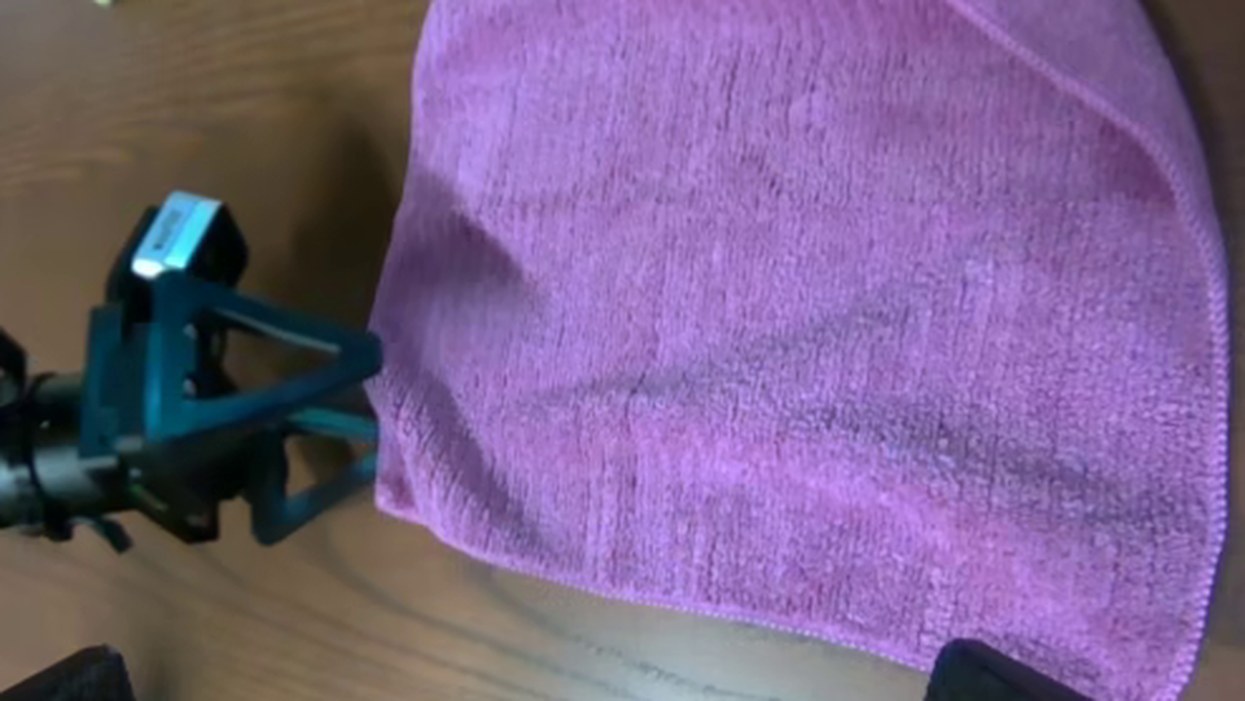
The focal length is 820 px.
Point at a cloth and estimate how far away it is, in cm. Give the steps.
Location: (802, 389)
Edge pixels: (400, 219), (1225, 358)
Size in pixels = √((1225 − 400)² + (358 − 219)²) = 837 px
Real size ≈ 30.0 cm
Depth = focal length × real size / size in pixels = 820 × 30.0 / 837 = 29.4 cm
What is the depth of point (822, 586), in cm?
26.0
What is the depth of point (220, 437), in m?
0.262
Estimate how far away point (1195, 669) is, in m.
0.210
